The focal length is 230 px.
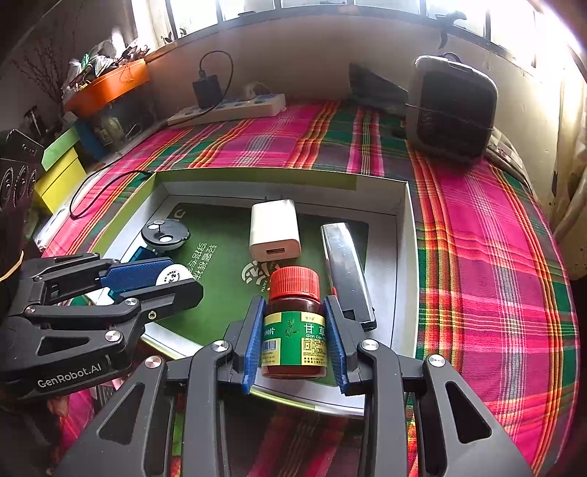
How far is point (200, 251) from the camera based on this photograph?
170 mm

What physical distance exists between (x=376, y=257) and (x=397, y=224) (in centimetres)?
3.5

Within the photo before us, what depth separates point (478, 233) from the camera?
0.505 feet

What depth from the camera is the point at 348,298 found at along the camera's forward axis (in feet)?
0.403

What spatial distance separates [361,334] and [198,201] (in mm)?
192

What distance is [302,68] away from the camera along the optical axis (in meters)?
0.346

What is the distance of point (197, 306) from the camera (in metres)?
0.141

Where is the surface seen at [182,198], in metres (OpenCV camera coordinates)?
(-0.116, -0.051, 0.217)

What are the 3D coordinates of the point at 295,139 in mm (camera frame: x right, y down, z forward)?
(5, -139, 272)

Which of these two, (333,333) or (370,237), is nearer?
(333,333)

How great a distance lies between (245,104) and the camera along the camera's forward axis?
0.347 meters

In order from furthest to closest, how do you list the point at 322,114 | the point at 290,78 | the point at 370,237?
the point at 290,78 → the point at 322,114 → the point at 370,237

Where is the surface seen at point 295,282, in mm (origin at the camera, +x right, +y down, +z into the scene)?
(2, 18, 112)

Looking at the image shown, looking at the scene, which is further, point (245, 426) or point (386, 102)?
point (386, 102)

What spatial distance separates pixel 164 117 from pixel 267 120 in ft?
1.312

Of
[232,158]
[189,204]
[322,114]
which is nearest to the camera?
[189,204]

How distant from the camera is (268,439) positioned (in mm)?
88

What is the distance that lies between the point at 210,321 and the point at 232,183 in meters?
0.118

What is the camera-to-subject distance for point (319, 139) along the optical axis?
26.9cm

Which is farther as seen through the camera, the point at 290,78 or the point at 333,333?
the point at 290,78

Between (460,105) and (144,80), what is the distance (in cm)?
68.6

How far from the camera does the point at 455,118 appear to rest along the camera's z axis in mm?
179

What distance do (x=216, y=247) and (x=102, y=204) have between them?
0.257 m
